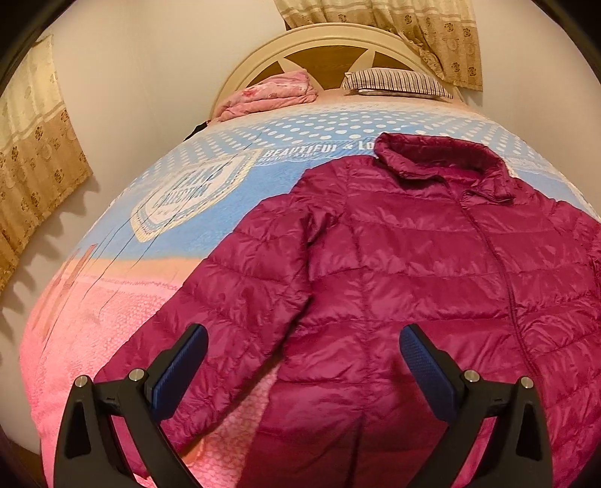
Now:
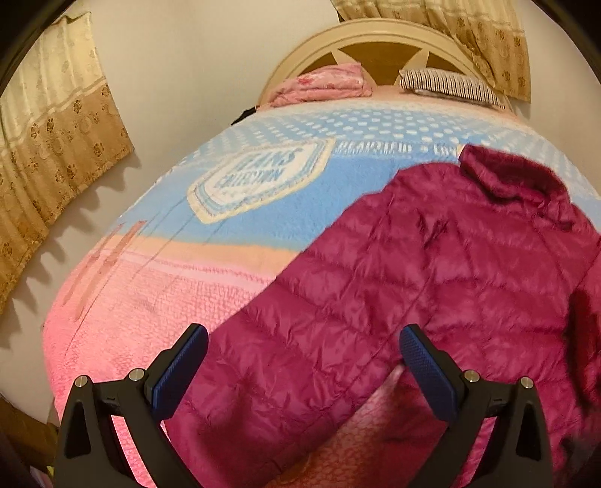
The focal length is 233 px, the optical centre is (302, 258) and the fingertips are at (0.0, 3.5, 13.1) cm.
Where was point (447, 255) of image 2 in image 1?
[331, 247]
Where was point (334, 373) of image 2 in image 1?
[216, 365]
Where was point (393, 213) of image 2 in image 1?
[287, 213]
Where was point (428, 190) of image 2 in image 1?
[330, 185]
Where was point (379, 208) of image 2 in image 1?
[278, 210]
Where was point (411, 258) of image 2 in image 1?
[284, 253]
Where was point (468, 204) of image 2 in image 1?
[374, 192]
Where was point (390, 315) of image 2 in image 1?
[260, 309]
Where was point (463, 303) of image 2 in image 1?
[345, 294]
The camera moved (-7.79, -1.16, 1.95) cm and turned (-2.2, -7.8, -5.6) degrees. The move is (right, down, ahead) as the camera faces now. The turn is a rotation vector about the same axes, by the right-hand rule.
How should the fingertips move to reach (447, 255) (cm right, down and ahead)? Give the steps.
Match in image 1: (331, 247)
Lens distortion: too large to triangulate
Estimated depth ≈ 19.0 cm
Right of the camera ≈ 13.7 cm
Down from the camera ≈ -0.3 cm
From the fingertips = (right, down, depth) − fingertips = (13.7, -0.3, 19.0) − (0.0, 3.5, 13.1) = (13.7, -3.8, 5.9) cm
Between the fingers? no
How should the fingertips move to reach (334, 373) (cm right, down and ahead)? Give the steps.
Match in image 1: (216, 365)
Lens distortion: too large to triangulate
Estimated depth ≈ 15.4 cm
Right of the camera ≈ 2.3 cm
Down from the camera ≈ 8.4 cm
From the fingertips = (right, down, depth) − fingertips = (2.3, 8.4, 15.4) − (0.0, 3.5, 13.1) = (2.3, 4.9, 2.3) cm
Between the fingers? no
